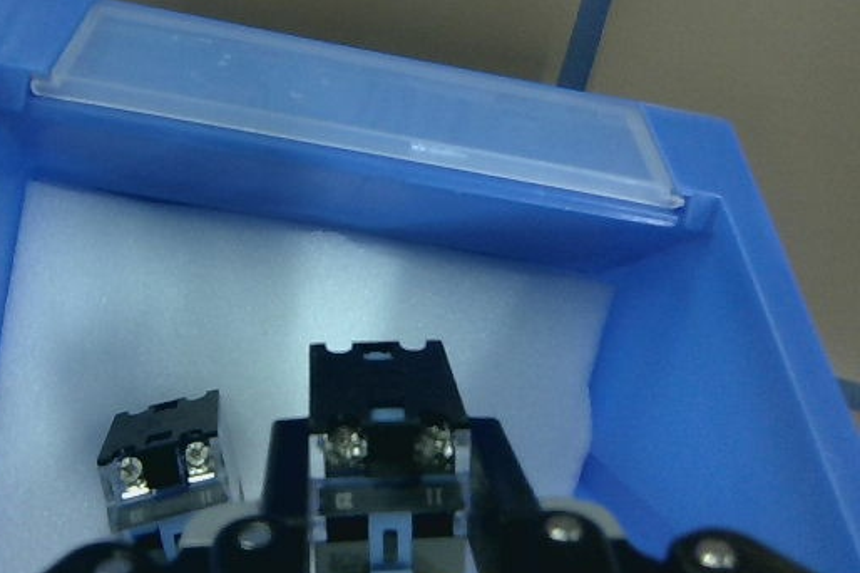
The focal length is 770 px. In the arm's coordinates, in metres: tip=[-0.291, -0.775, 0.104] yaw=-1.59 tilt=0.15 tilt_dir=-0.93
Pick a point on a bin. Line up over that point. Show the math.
Bin: at (62, 86)
Going straight down, the gripper lands at: (334, 365)
Offset right in the picture: about -0.070 m
Offset up in the picture: about 0.083 m
Picture right, in the arm's axes = (cos(yaw), sin(yaw)) = (cos(-1.59), sin(-1.59)) = (-0.019, -1.000)
Picture up, in the arm's axes = (-sin(yaw), cos(yaw)) = (1.000, -0.019)
Move = offset right * picture right + offset up * picture up = -0.070 * (-0.019, -1.000) + 0.083 * (1.000, -0.019) = (0.084, 0.068) m
Target = tip + move = (-0.291, -0.775) + (0.084, 0.068) = (-0.207, -0.707) m
Length of the move = sqrt(0.084^2 + 0.068^2) = 0.108 m
Lined up to begin with (within 0.02 m)? 0.108 >= 0.02, so no
